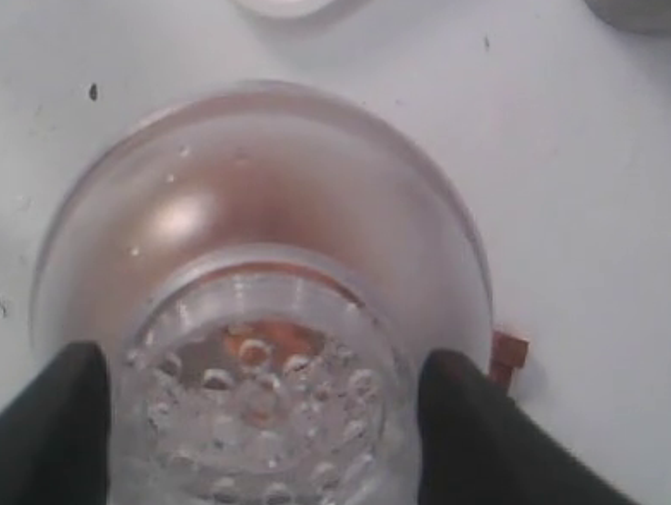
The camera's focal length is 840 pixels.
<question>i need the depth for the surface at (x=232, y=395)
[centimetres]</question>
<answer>11.7 centimetres</answer>
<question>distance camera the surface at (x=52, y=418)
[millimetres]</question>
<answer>93 millimetres</answer>
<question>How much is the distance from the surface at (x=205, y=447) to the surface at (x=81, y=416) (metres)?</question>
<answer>0.025 metres</answer>
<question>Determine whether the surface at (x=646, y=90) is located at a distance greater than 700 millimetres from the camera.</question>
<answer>No</answer>
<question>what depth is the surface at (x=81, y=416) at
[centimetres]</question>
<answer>9.9 centimetres</answer>
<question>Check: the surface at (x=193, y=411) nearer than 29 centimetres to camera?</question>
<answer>Yes</answer>
